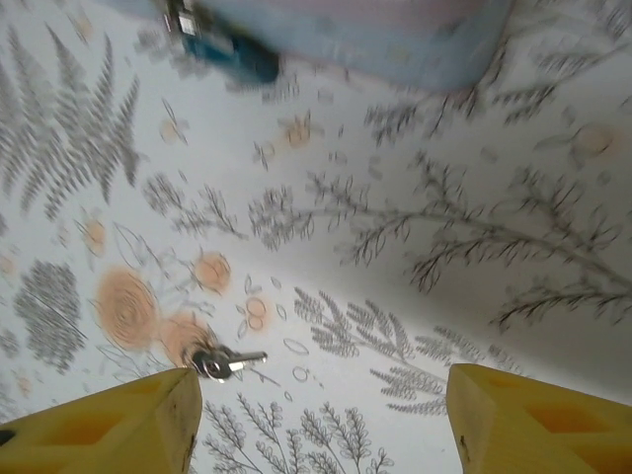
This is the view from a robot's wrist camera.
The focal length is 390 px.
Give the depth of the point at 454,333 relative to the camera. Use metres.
0.131 metres
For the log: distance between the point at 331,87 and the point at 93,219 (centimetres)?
13.8 centimetres
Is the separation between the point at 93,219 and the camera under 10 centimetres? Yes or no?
no
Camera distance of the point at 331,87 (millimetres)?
141 millimetres
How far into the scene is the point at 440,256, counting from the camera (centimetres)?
13.1 centimetres
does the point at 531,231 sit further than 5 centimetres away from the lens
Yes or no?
yes
